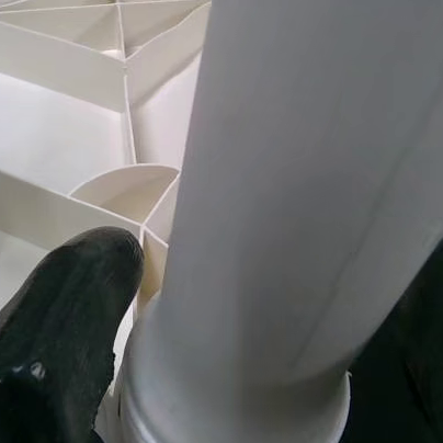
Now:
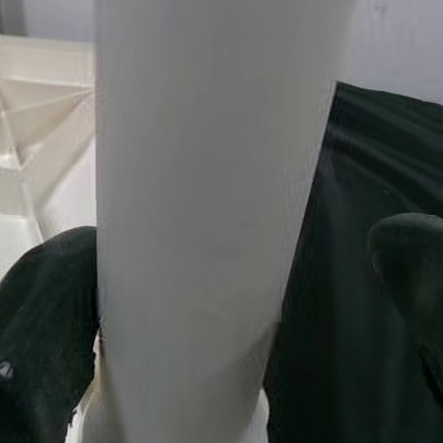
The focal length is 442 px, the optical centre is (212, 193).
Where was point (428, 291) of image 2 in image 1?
on the gripper
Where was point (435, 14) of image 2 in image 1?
out of view
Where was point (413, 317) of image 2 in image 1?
on the gripper
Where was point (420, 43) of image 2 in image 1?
out of view
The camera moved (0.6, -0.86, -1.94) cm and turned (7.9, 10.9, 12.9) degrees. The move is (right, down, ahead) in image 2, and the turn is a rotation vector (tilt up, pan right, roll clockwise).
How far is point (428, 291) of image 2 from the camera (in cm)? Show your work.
In image 1: it moves with the camera, so can't triangulate
Depth by eye ≈ 7.7 cm
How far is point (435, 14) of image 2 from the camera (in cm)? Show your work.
In image 1: out of view, so can't triangulate
Depth by eye ≈ 48.1 cm
